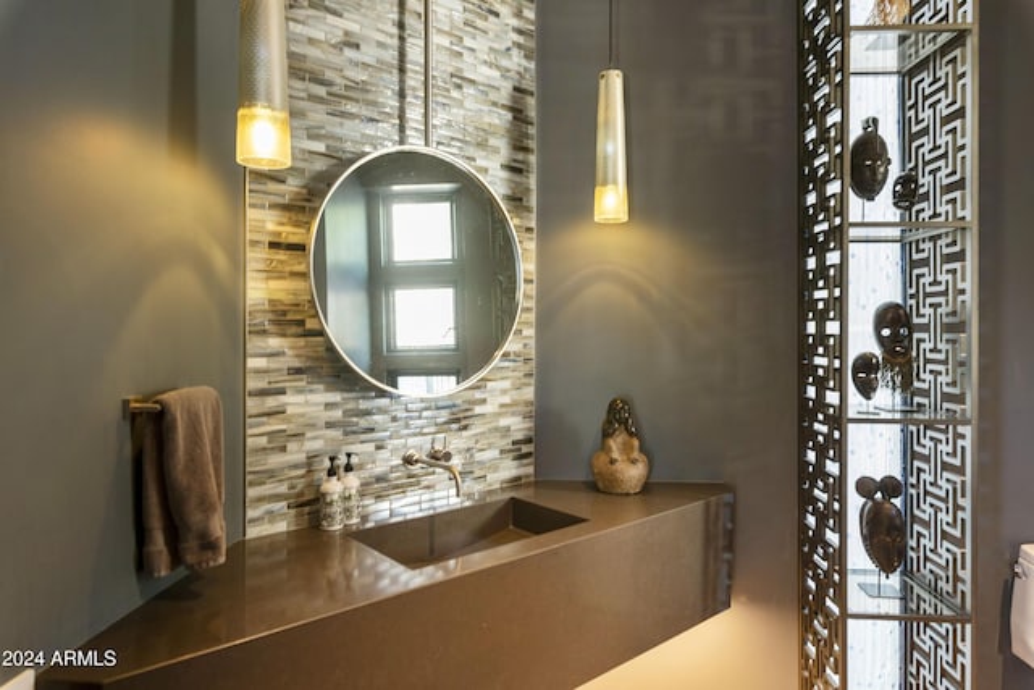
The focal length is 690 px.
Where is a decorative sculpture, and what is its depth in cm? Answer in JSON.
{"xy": [882, 522], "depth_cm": 179.9}
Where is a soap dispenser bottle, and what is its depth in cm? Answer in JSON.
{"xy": [332, 498], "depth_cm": 167.5}
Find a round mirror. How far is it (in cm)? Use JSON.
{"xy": [416, 270], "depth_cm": 183.5}
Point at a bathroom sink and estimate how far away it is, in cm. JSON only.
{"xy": [462, 530], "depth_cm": 187.4}
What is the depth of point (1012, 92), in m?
1.863
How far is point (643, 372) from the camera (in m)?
2.108
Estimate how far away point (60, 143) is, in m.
1.094
